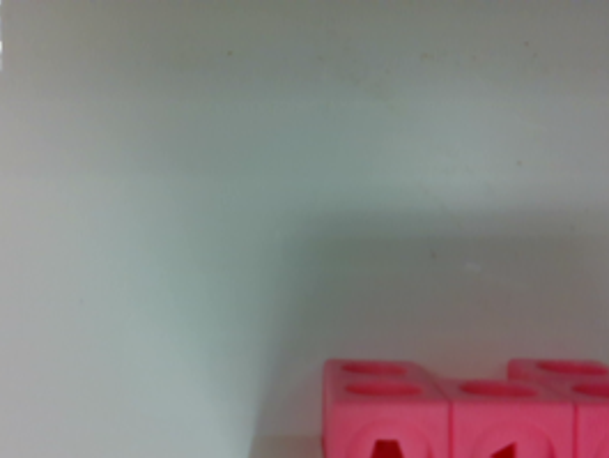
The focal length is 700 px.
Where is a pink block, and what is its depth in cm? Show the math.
Pixel: (511, 426)
Opposite edges: (453, 451), (571, 451)
Size in the image = 571 - 453 = 118 px
Physical size ~ 1.8 cm
Distance from the camera = focal length * physical size / size in the image = 700 * 1.8 / 118 = 10.7 cm
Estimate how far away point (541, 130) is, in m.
0.146
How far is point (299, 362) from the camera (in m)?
0.147
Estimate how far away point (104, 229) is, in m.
0.146
